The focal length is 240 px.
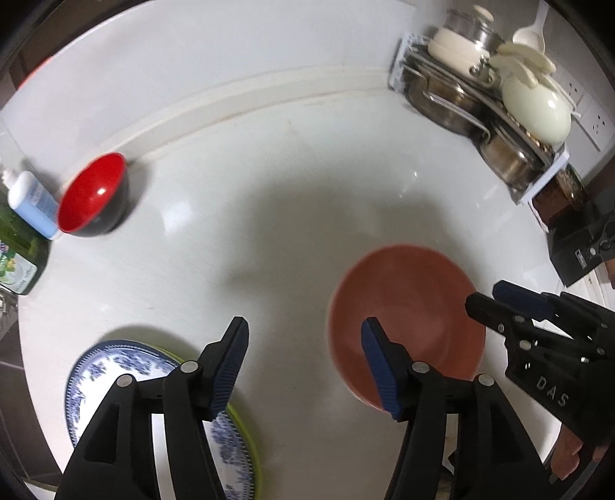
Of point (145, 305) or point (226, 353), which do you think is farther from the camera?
point (145, 305)

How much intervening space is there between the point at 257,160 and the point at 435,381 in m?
0.293

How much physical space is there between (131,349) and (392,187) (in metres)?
0.334

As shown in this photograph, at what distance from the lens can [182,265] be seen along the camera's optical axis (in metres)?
0.215

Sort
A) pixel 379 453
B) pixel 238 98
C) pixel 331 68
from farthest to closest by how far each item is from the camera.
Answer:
1. pixel 331 68
2. pixel 238 98
3. pixel 379 453

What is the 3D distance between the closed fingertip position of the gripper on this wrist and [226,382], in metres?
0.060

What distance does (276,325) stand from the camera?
20.0 cm

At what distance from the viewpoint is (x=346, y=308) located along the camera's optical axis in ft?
0.527

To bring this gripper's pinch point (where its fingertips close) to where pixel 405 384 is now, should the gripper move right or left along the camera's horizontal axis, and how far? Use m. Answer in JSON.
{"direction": "right", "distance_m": 0.035}

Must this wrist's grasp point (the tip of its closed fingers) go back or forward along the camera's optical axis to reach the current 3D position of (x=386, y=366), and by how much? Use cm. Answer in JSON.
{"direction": "back", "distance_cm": 5.2}

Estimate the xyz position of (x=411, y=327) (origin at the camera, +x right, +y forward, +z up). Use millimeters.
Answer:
(88, 177, -54)

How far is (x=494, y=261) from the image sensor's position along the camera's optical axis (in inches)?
9.63

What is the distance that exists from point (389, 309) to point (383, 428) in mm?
112

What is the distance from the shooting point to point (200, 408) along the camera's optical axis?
61 millimetres

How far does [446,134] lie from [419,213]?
0.856 feet

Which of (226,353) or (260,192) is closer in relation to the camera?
(226,353)

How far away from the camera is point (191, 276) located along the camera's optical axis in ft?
0.695

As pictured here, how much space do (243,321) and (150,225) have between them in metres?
0.206

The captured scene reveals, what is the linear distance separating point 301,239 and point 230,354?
0.162 meters

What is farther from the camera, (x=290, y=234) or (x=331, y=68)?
(x=331, y=68)

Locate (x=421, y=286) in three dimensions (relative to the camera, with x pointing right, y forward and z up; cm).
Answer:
(9.5, 17.7, -2.1)

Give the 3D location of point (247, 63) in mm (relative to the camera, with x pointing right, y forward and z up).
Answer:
(-87, 257, 299)

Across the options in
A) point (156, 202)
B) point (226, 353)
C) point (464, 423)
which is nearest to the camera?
point (464, 423)

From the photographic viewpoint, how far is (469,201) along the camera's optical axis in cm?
28.5

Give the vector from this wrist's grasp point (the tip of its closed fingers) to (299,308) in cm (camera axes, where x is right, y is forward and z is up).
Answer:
(-0.5, 7.7, -0.7)

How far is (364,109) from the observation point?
0.356 metres

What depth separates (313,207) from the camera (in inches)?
9.96
